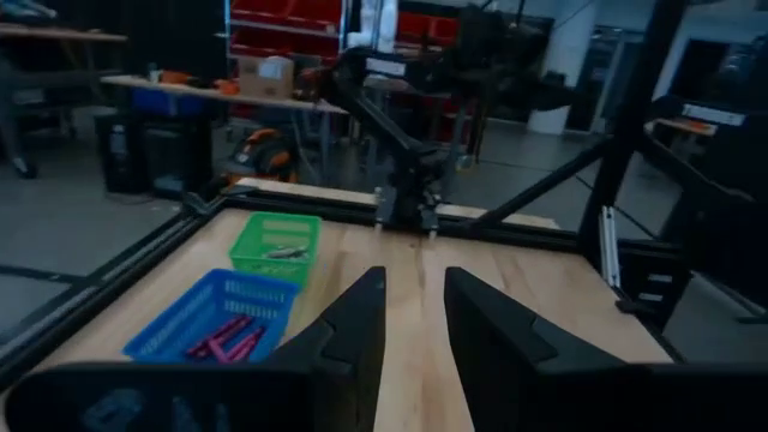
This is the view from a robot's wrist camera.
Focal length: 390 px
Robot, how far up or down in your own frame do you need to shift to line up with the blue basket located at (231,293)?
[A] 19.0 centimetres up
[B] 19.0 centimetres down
[B]
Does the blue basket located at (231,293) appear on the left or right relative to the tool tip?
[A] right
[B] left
[B]
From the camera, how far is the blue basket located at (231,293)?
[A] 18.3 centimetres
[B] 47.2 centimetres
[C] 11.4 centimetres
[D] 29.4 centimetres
[B]
